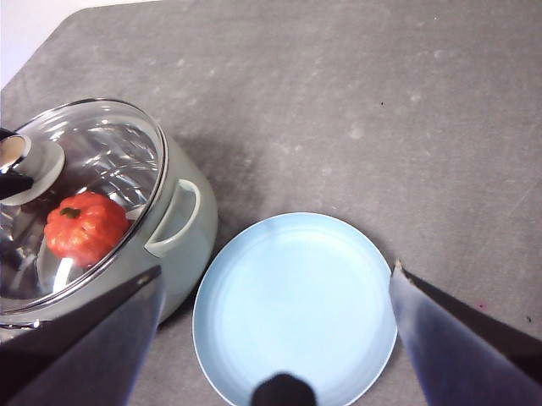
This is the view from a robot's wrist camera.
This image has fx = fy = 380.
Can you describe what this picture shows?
A gripper is over a grey surface with an empty light blue plate and, at the left, a pale pot with a clear lid and a small red-orange pumpkin visible in it.

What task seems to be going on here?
The gripper seems to be doing a kitchen task with the pot and the plate, perhaps moving the toy-like vegetable between them.

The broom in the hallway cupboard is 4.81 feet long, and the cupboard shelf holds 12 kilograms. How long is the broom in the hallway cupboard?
The broom is 4.81 feet long.

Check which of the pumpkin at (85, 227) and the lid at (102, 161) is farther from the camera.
lid

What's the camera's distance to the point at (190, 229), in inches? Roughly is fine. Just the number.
13

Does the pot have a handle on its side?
Yes, there is a handle on the side of the pot.

